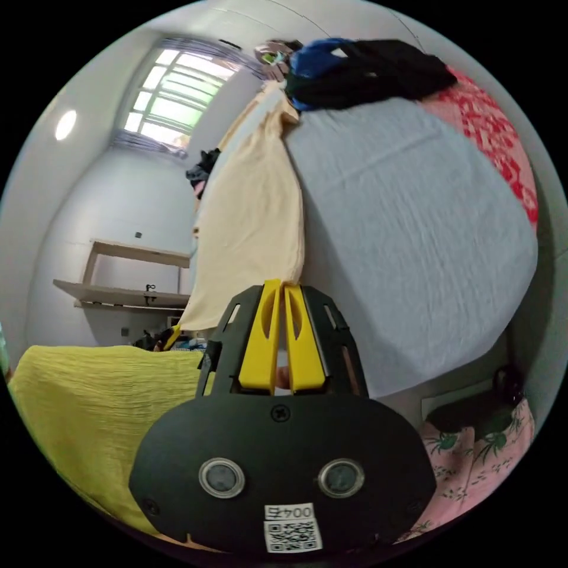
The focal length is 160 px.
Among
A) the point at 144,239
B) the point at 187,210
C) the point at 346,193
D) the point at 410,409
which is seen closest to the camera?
the point at 410,409

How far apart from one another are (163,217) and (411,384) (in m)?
3.898

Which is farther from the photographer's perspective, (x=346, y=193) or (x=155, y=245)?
(x=155, y=245)

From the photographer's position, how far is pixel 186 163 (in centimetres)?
313.8

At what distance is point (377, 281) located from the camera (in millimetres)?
209

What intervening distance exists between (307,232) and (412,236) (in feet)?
0.624

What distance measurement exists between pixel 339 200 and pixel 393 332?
0.771 feet

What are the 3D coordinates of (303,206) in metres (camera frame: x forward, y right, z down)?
(0.326, 0.042, -0.174)

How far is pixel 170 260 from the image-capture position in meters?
2.759

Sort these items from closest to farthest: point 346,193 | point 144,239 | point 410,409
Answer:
1. point 410,409
2. point 346,193
3. point 144,239

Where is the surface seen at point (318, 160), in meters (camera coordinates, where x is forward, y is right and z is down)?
(0.305, 0.080, -0.290)

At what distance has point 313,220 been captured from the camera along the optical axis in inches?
11.89

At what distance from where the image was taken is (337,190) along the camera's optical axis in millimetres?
267

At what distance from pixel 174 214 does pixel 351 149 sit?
373.1 centimetres

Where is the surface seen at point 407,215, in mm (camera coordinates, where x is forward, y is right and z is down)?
(180, 176, -102)

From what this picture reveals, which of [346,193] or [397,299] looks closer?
[397,299]

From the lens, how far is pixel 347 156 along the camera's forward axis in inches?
9.94

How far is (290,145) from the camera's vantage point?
38.4 centimetres

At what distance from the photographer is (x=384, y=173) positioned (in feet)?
0.662

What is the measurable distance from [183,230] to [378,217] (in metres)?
3.618

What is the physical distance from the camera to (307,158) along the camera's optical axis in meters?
0.329

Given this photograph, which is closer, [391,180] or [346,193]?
[391,180]
